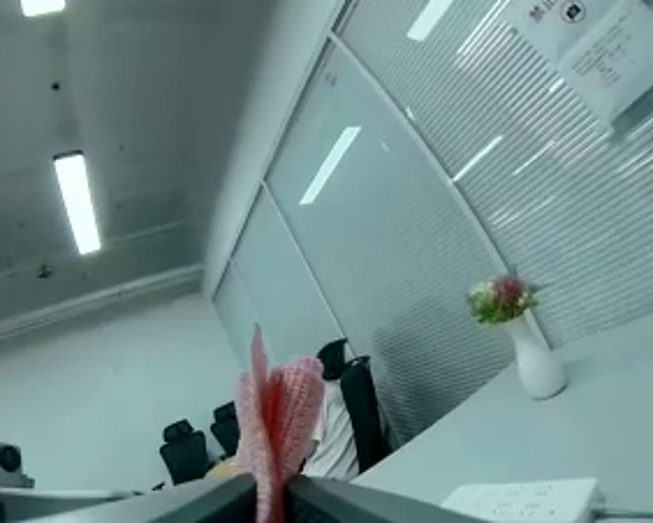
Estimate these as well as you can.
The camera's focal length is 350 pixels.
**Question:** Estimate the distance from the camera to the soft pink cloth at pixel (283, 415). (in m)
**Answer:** About 0.10 meters

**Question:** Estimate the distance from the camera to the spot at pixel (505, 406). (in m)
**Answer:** About 0.85 meters

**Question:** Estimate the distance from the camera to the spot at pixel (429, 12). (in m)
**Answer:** About 1.28 meters

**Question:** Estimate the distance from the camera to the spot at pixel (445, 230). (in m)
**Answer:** About 1.49 meters

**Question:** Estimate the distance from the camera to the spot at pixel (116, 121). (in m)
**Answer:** About 2.80 meters

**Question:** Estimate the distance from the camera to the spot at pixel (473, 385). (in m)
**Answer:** About 1.51 meters

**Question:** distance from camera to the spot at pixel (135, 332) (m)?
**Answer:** About 3.89 meters

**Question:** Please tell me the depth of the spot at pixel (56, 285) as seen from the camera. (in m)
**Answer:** About 3.51 meters

